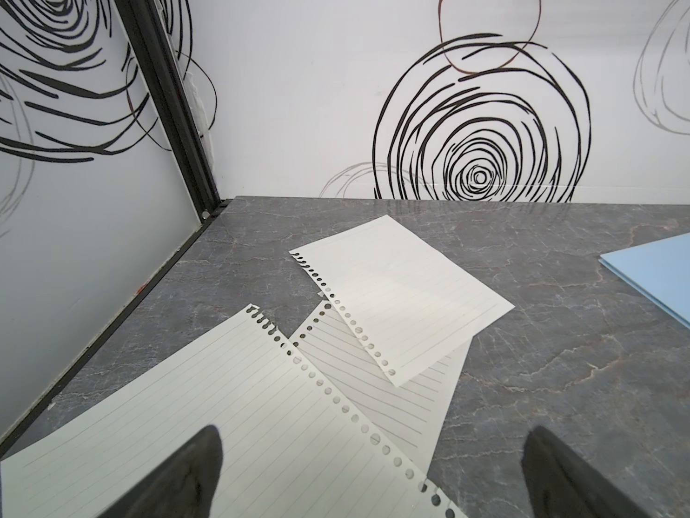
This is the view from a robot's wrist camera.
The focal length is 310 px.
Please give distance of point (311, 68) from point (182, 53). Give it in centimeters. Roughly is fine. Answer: 18 centimetres
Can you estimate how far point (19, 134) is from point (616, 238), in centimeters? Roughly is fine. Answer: 62 centimetres
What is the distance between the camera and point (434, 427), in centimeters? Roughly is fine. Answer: 20 centimetres
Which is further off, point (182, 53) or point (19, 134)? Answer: point (182, 53)
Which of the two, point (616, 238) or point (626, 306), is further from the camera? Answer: point (616, 238)
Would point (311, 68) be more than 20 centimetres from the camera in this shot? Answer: yes
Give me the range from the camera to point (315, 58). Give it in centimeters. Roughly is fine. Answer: 43 centimetres
